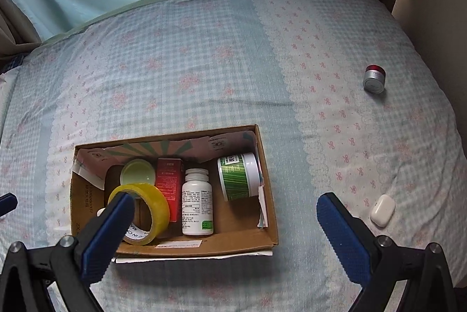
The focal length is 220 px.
Would tapping the yellow tape roll from the right move it closer to the middle of the image?
No.
Would you be wrong to say the yellow tape roll is in neither the centre nor the right of the picture?
No.
